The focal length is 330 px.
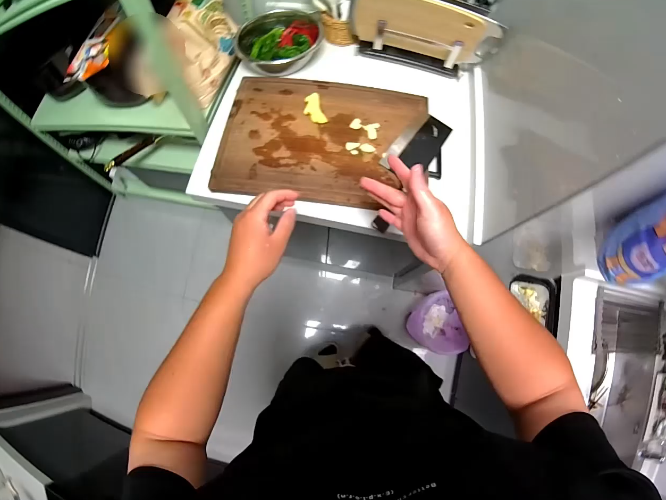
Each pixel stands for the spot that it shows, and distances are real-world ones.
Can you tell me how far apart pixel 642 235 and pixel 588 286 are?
0.466 metres

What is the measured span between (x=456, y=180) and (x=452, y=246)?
1.136ft

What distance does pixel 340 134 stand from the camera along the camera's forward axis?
2.101 feet

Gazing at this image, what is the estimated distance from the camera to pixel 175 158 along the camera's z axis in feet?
3.139

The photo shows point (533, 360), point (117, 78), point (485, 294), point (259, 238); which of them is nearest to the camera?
point (533, 360)

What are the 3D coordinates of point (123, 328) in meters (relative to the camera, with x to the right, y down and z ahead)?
(-0.919, 0.340, 1.187)

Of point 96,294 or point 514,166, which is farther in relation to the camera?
point 96,294

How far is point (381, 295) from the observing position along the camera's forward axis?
1.363 m

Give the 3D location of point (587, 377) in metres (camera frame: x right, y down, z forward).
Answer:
(0.610, 0.314, 0.569)

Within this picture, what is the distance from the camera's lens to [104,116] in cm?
64.7

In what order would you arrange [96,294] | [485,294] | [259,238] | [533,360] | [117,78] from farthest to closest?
[96,294]
[117,78]
[259,238]
[485,294]
[533,360]

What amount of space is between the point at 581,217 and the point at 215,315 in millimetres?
797

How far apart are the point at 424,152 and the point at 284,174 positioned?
0.953 ft

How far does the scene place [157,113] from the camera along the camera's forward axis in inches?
26.83

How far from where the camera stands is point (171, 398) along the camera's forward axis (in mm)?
285

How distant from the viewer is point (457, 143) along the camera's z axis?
0.655 meters

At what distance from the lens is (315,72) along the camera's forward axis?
691mm

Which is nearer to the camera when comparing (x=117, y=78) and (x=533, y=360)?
(x=533, y=360)

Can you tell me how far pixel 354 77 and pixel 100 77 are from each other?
24.63 inches

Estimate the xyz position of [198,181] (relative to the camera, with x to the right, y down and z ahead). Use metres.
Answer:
(-0.277, -0.139, 0.623)

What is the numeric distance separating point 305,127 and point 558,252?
0.689m

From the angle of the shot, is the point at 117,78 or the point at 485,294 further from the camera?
the point at 117,78

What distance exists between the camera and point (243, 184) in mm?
619
